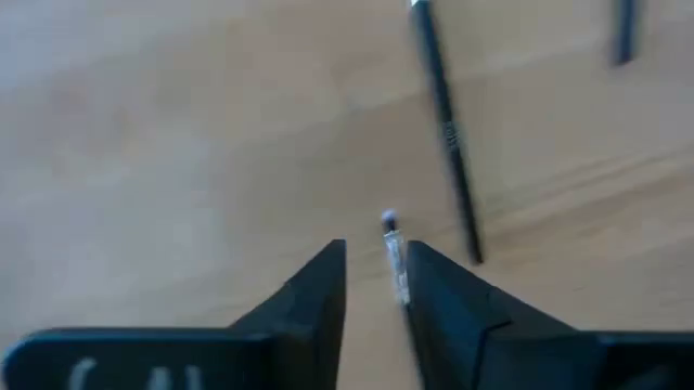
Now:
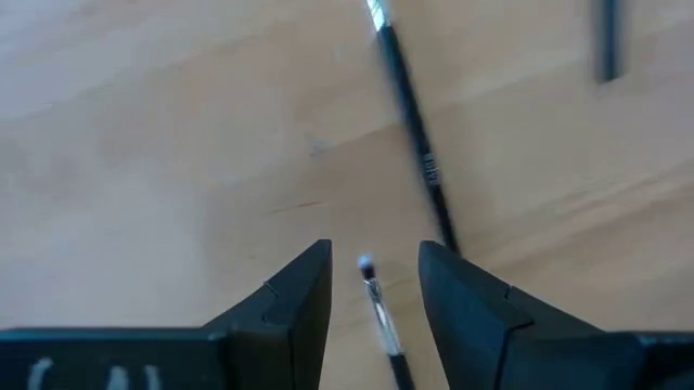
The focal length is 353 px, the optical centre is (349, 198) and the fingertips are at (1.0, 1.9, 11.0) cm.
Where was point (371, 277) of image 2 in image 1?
[393, 230]
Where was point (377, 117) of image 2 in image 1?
[408, 84]
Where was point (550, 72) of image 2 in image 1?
[569, 51]
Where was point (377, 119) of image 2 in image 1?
[408, 86]
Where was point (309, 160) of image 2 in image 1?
[343, 120]
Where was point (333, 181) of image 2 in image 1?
[363, 140]
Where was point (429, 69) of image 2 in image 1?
[459, 44]
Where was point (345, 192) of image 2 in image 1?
[374, 151]
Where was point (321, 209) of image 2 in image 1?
[351, 166]
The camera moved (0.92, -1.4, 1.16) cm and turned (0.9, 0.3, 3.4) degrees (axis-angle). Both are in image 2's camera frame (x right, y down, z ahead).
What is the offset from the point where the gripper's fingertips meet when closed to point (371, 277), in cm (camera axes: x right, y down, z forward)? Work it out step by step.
In image 1: (393, 230)
Lens distortion: small
Without the rotation = (393, 230) rotated by (-0.9, -0.3, -3.4) degrees = (393, 233)
Shift in y = 233 - 277 = -44 px
Pixels from centre = 233 - 198 = 35 px
Depth = (focal length × move down - pixels from centre × move ahead) / shift = (353 × (-1.4) - 35 × 1.16) / (-44) = (-494.2 - 40.6) / (-44) = -534.8 / (-44) = 12.2 cm
Right of the camera = (x - centre x) × depth / focal length = (371 - 349) × 12.2 / 353 = 0.8 cm
Down from the camera = (y - centre y) × depth / focal length = (277 - 198) × 12.2 / 353 = 2.7 cm
From the fingertips = (right, down, depth) - fingertips = (0.8, 2.7, 12.2) - (1.0, 1.9, 11.0) = (-0.2, 0.8, 1.2) cm
Between the fingers? maybe
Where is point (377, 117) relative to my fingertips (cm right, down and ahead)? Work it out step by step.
In image 1: (408, 84)
Lens distortion: small
Without the rotation = (408, 84) rotated by (-0.9, -0.3, -3.4) degrees = (399, 87)
Shift in y = 87 - 117 = -30 px
Pixels from centre = 87 - 198 = -111 px
Depth = (focal length × move down - pixels from centre × move ahead) / shift = (353 × (-1.4) - (-111) × 1.16) / (-30) = (-494.2 - (-128.76)) / (-30) = -365.44 / (-30) = 12.2 cm
Right of the camera = (x - centre x) × depth / focal length = (377 - 349) × 12.2 / 353 = 1.0 cm
Down from the camera = (y - centre y) × depth / focal length = (117 - 198) × 12.2 / 353 = -2.8 cm
From the fingertips = (right, down, depth) - fingertips = (1.0, -2.8, 12.2) - (1.0, 1.9, 11.0) = (0.0, -4.7, 1.2) cm
Between the fingers? no
